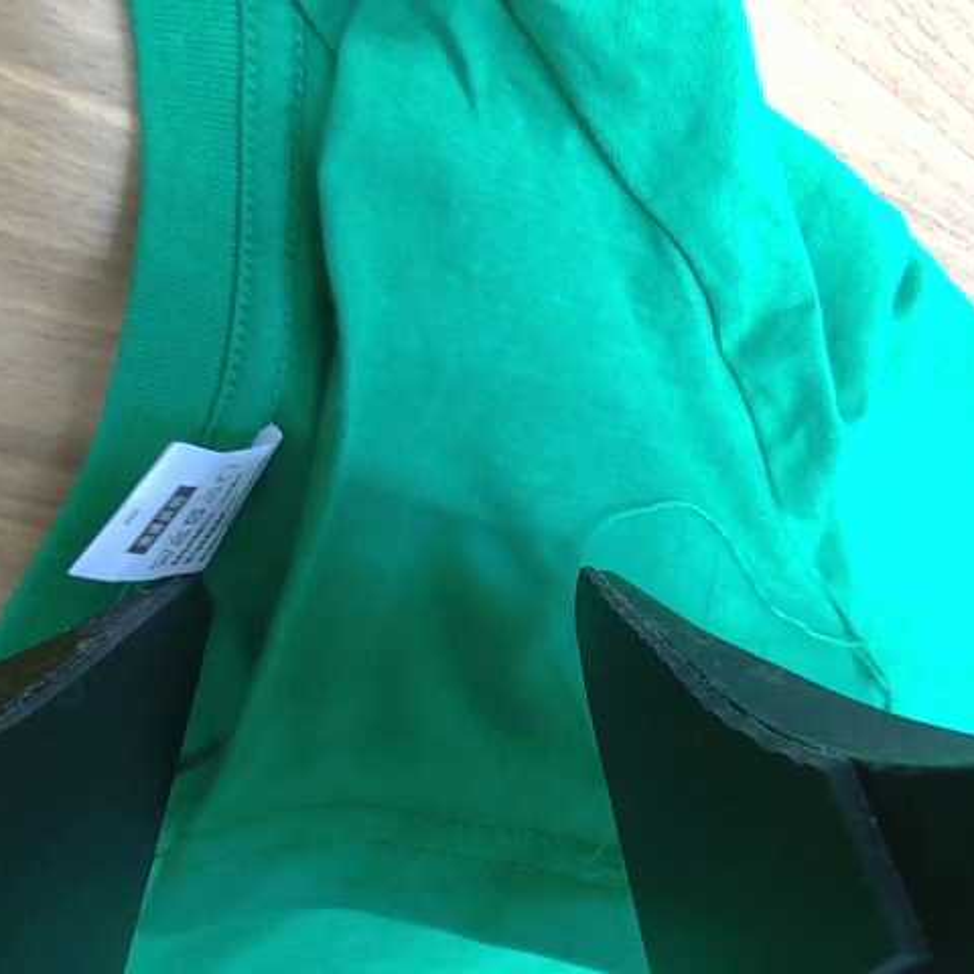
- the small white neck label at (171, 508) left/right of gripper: Left
